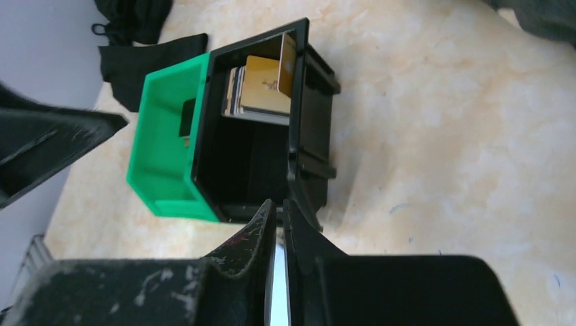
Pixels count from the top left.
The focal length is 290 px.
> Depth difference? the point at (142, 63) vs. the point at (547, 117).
32cm
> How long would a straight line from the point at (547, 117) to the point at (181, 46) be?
48cm
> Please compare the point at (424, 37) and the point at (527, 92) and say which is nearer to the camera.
The point at (527, 92)
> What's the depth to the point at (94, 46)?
64cm
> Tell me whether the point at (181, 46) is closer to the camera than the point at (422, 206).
No
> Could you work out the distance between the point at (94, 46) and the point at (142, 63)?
22cm
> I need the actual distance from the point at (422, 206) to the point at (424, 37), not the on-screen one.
16cm
